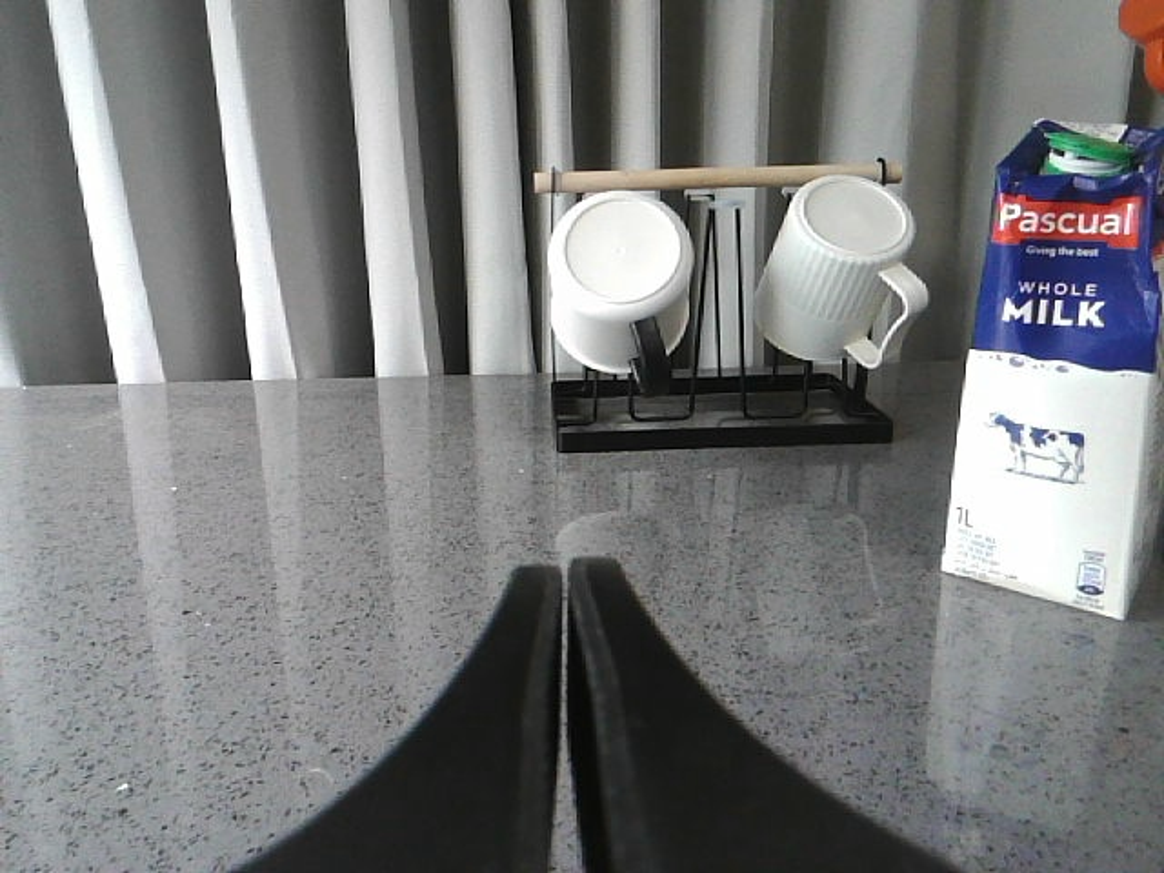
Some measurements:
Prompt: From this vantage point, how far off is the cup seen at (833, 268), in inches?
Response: 21.2 inches.

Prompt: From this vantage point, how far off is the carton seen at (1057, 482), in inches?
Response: 15.3 inches.

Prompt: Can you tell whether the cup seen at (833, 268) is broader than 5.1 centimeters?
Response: Yes.

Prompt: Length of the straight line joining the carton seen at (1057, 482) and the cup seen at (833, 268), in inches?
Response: 7.8 inches.

